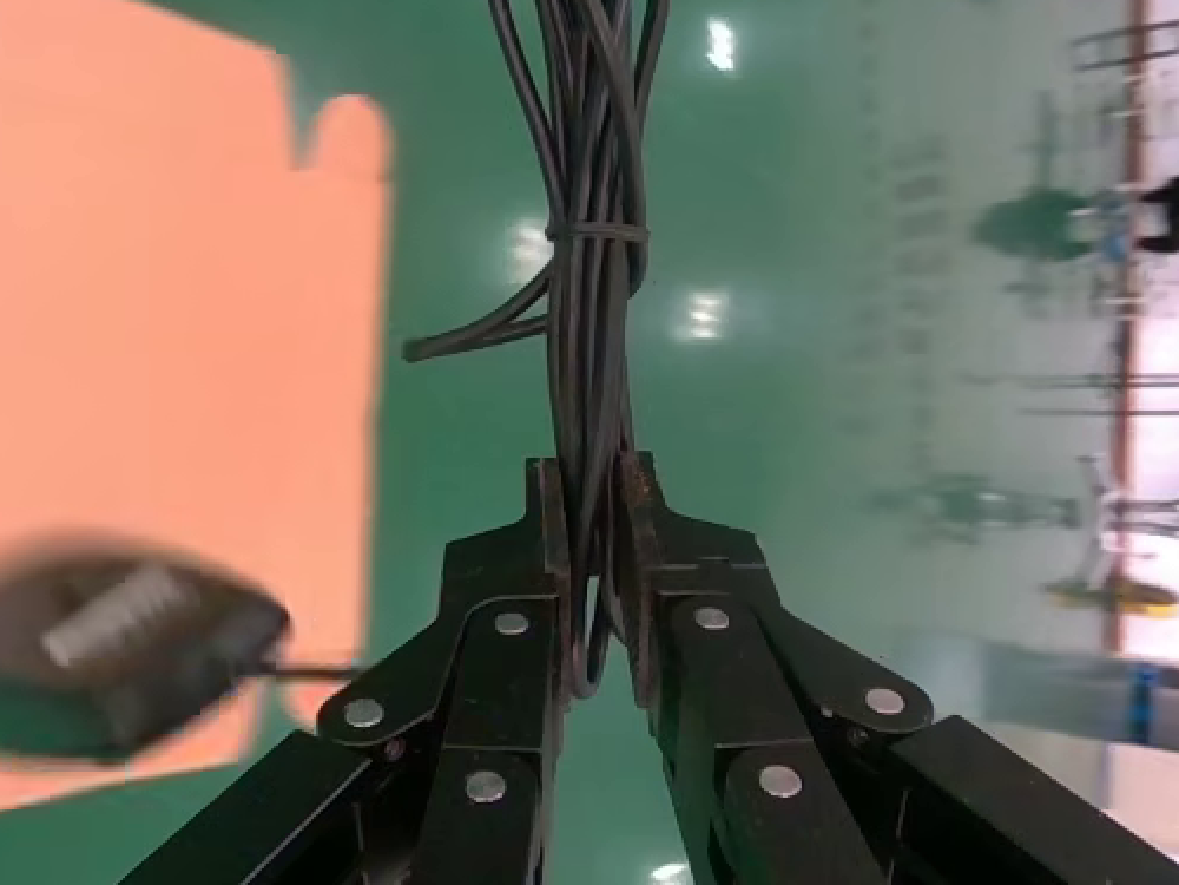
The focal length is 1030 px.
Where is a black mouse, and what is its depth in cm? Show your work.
Position in the image: (93, 636)
Edges: (104, 539), (104, 761)
Size in pixels = 761 − 539 = 222 px
True size ≈ 9.6 cm
Depth = focal length × true size / size in pixels = 1030 × 9.6 / 222 = 44.5 cm
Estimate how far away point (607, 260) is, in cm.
13.8
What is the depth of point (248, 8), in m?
0.503
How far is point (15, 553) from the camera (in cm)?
40.4
